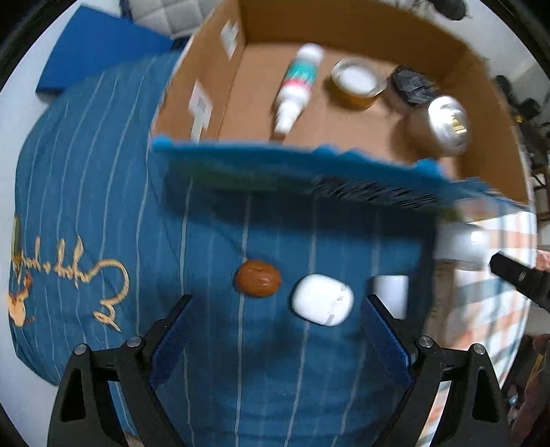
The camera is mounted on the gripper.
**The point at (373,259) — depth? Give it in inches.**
7.9

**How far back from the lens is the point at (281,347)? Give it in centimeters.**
19.4

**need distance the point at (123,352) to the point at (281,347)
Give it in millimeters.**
174

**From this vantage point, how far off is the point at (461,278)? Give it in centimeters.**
19.3

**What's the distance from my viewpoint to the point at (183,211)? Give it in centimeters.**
21.3

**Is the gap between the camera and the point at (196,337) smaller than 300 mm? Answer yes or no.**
yes

